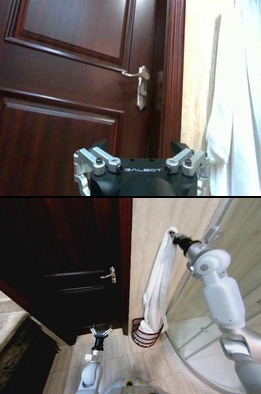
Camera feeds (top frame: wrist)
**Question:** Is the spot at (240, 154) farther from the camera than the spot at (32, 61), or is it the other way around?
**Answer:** The spot at (240, 154).

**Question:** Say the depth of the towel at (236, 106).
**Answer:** 578mm.

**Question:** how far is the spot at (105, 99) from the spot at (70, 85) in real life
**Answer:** 135mm.

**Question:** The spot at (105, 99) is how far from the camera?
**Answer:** 524mm.

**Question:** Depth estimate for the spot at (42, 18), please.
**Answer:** 486mm.

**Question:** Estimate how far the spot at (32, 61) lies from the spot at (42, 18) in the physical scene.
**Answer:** 128mm.

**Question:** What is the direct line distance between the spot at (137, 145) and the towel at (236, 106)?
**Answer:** 457mm.

